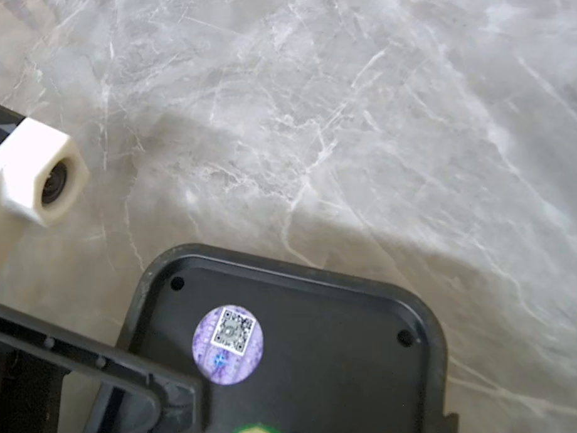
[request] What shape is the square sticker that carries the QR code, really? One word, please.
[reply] Round
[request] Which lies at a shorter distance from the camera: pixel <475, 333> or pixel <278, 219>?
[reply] pixel <475, 333>
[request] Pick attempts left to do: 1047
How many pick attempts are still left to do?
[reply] 1047 pick attempts
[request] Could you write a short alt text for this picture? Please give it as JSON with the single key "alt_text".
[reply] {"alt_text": "A black tray-like object with a round purple QR code sticker on a grey marbled surface"}
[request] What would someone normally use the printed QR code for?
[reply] Scanning to open information
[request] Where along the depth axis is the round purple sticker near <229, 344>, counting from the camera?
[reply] approx. 15.0 cm
